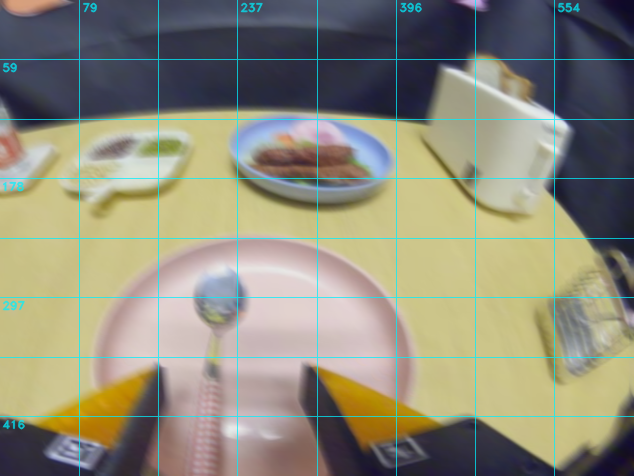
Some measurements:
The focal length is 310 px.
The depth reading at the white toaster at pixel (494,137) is 323 mm.
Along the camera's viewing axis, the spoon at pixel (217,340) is 190 mm out.
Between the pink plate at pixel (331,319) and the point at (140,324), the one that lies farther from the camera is the pink plate at pixel (331,319).
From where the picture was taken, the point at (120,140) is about 373 mm away.
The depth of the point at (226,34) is 486 mm.
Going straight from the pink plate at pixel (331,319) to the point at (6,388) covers 261 mm.
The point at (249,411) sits 156 mm from the camera.
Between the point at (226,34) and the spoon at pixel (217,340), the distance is 642 mm.
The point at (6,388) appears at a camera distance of 108 mm.
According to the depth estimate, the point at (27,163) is 287 mm from the camera.
